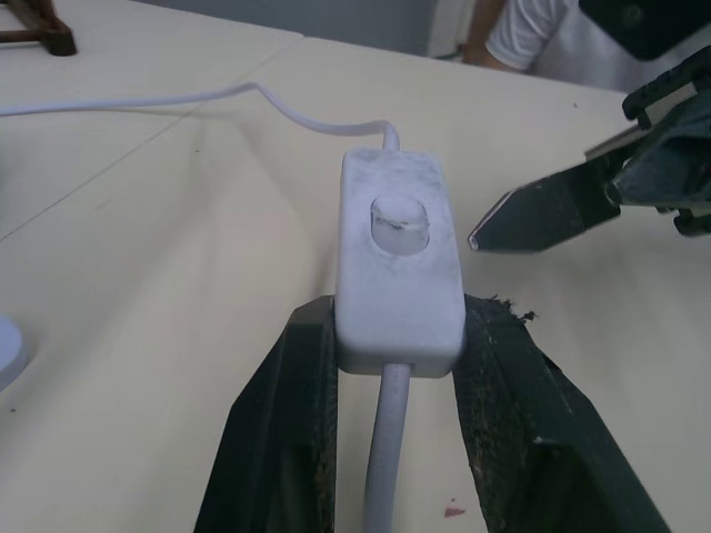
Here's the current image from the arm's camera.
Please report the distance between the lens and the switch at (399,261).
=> The picture puts the switch at (399,261) at a depth of 3.4 inches.
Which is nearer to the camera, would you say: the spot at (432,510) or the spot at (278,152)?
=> In the depth comparison of the spot at (432,510) and the spot at (278,152), the closer one is the spot at (432,510).
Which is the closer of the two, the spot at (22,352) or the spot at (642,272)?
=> Out of the spot at (22,352) and the spot at (642,272), closest to the camera is the spot at (22,352).
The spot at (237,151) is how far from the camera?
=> The range from the camera to the spot at (237,151) is 11.7 inches.
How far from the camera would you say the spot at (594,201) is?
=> The spot at (594,201) lies at roughly 6.5 inches from the camera.
